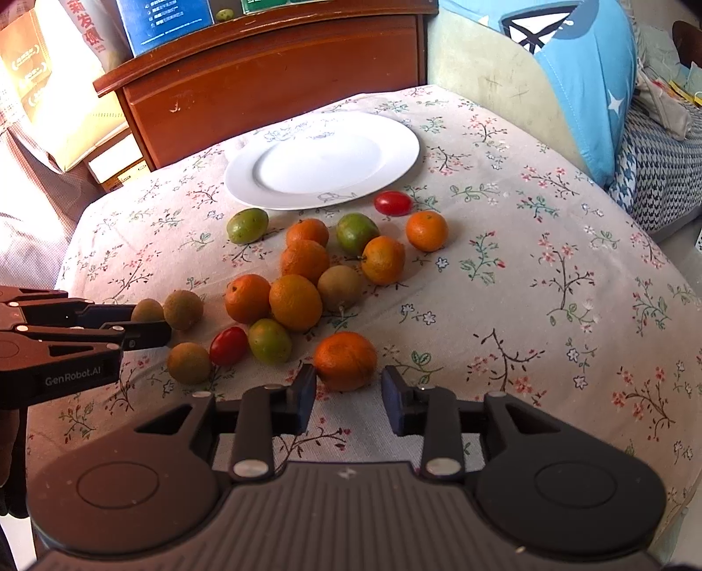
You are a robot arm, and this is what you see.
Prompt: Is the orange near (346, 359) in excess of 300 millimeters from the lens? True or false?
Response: False

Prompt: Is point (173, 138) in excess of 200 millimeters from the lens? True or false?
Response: True

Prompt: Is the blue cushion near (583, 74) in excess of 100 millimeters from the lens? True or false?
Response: True

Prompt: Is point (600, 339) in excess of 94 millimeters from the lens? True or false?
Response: True

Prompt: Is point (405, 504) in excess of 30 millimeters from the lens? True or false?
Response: True

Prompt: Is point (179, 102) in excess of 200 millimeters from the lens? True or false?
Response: True

